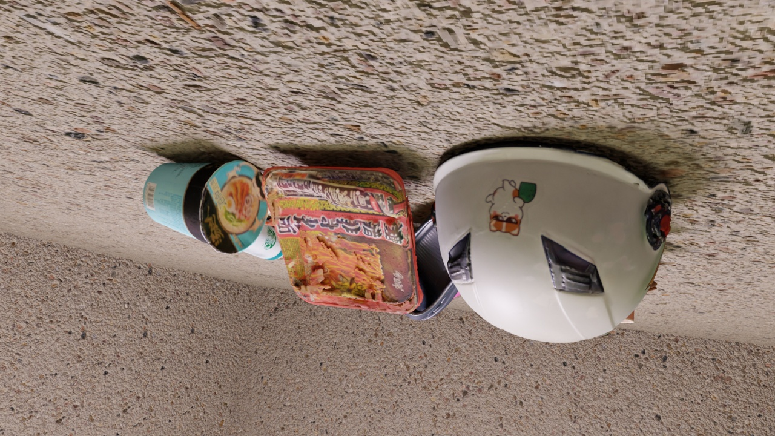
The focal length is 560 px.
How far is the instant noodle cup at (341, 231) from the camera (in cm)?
62.0
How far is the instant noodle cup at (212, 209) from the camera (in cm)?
67.1
